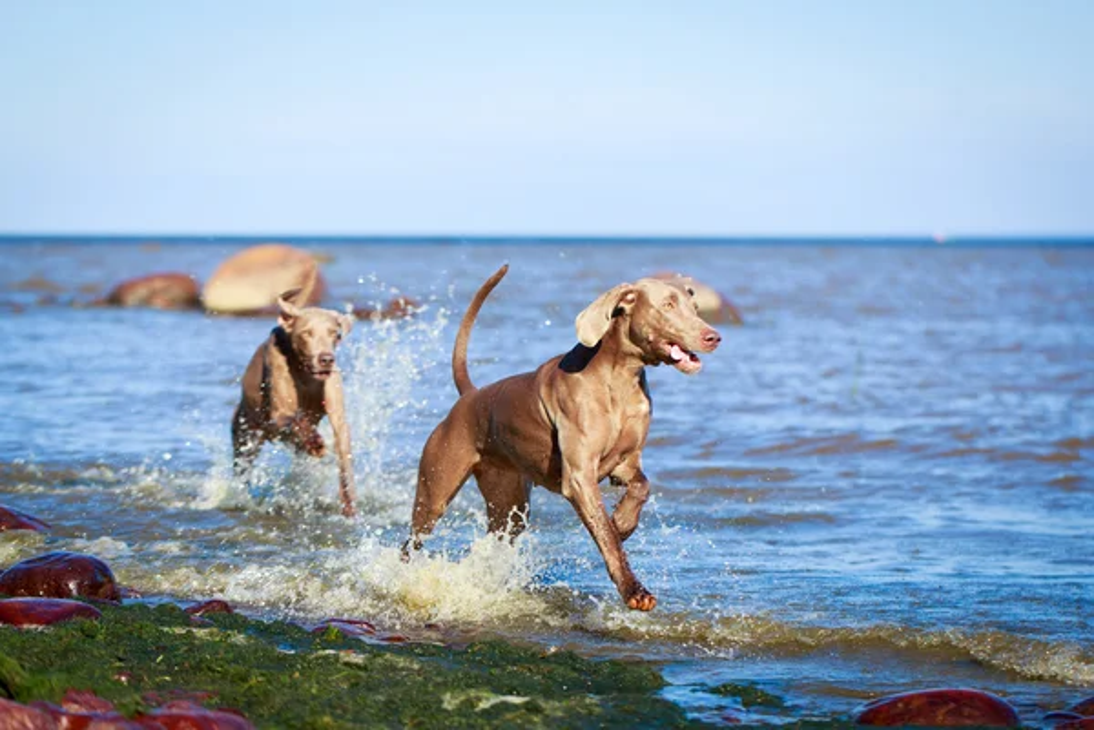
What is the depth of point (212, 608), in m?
6.86
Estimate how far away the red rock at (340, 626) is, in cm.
675.4
